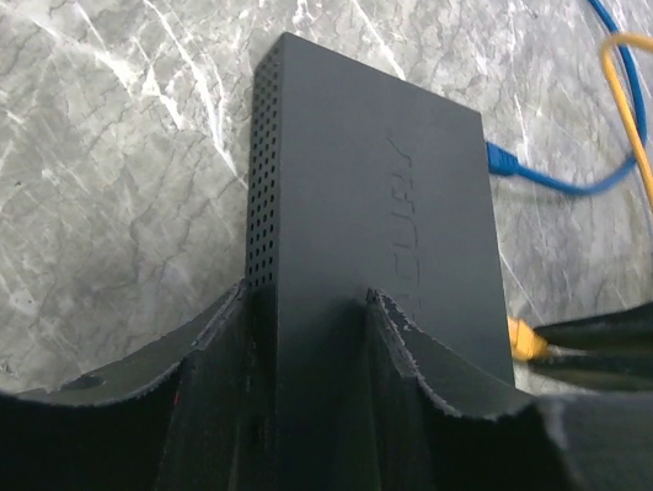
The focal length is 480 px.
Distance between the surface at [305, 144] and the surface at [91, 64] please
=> Approximately 0.07 meters
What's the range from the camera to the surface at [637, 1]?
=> Approximately 0.44 meters
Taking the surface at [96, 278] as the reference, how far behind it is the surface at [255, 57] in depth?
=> Approximately 0.05 meters
